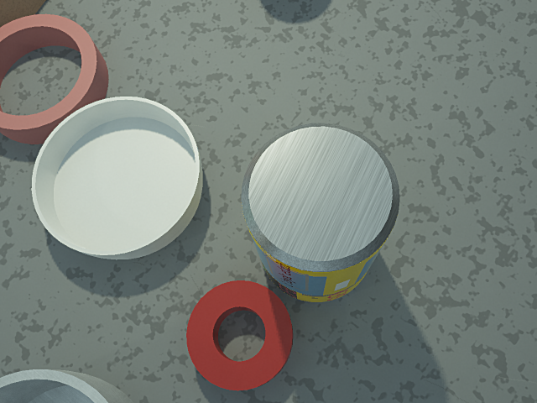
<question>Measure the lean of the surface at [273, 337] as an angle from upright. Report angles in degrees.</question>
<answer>90</answer>
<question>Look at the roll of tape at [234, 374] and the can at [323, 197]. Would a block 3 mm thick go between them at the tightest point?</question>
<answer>Yes.</answer>
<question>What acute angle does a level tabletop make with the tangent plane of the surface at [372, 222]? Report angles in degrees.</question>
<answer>0</answer>
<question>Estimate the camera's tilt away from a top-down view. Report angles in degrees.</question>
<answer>19</answer>
